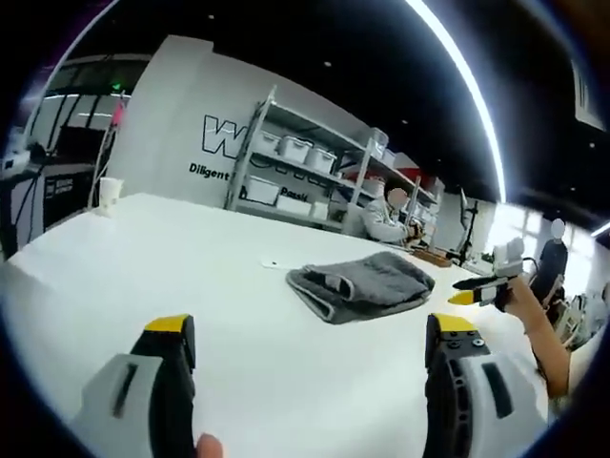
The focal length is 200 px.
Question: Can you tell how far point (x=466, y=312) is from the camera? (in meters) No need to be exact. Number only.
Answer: 0.38

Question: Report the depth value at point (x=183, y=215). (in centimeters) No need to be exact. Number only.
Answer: 56

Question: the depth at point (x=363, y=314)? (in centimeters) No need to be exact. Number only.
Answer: 28

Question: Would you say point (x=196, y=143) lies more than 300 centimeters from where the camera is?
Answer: No

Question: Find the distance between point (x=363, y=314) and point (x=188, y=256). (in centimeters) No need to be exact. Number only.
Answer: 31

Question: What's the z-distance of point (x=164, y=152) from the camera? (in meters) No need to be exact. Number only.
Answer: 1.80

